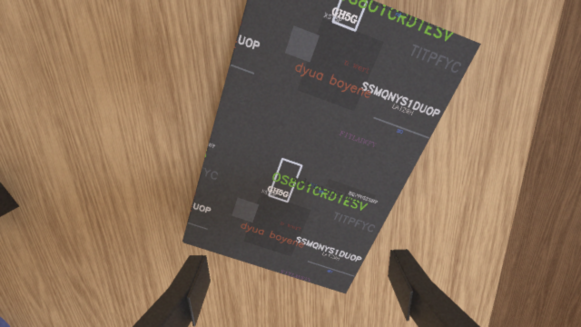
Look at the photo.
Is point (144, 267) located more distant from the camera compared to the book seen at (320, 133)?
Yes.

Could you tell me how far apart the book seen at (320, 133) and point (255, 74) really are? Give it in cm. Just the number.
5.7

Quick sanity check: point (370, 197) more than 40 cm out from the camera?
No.

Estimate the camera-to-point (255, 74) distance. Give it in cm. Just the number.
19.5

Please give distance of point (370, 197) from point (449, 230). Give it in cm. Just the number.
8.4

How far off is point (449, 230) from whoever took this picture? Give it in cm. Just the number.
25.2

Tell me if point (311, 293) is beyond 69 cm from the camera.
No.

